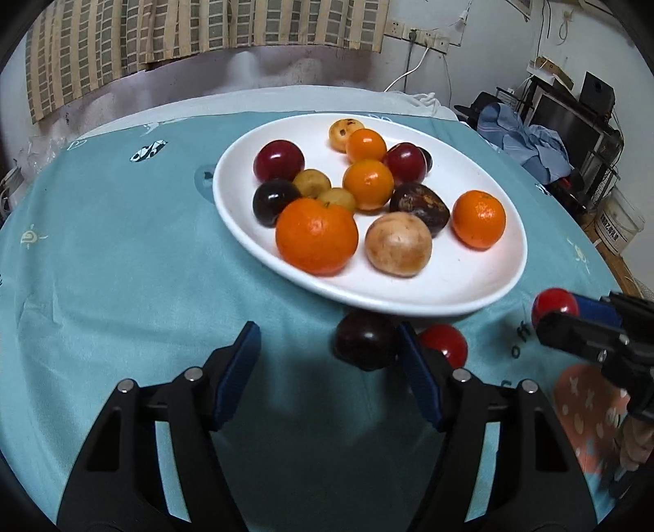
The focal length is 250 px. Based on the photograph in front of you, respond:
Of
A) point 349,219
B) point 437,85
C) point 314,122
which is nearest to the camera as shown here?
point 349,219

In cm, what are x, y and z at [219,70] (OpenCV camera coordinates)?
(-39.0, -68.6, 65.8)

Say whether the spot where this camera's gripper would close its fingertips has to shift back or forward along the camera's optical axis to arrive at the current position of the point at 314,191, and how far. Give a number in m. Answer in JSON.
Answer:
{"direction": "forward", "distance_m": 0.036}

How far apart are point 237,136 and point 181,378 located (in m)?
0.273

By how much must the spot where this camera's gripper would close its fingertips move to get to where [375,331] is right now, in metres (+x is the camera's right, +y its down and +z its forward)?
(0.022, -0.003, -0.023)

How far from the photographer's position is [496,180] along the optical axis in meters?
0.249

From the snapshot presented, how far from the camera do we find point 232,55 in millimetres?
630

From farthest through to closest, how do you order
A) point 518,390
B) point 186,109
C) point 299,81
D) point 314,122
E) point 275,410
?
point 299,81 → point 186,109 → point 314,122 → point 275,410 → point 518,390

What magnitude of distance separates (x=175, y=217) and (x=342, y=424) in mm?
177

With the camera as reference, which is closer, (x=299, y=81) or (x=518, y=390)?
(x=518, y=390)

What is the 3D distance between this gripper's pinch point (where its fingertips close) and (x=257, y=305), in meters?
0.039

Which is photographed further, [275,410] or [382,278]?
[382,278]

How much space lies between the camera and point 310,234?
12.1 centimetres

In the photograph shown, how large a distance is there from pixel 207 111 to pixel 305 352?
0.410m

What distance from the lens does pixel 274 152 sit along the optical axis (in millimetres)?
165

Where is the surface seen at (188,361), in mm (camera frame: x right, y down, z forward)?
(-70, 52, 106)

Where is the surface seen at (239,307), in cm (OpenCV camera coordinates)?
(-4.8, 2.6, 13.0)

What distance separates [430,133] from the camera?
0.318m

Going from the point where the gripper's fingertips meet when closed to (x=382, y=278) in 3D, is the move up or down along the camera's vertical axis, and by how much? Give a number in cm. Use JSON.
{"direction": "up", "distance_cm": 2.4}

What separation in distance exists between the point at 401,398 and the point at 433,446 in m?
0.032

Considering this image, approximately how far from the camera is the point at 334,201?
0.509ft

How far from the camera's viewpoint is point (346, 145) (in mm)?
218

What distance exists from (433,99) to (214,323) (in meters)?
0.600

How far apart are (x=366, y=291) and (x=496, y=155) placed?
335 mm

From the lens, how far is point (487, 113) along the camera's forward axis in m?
0.747

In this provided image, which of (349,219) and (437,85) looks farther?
(437,85)

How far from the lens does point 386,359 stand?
0.347 feet
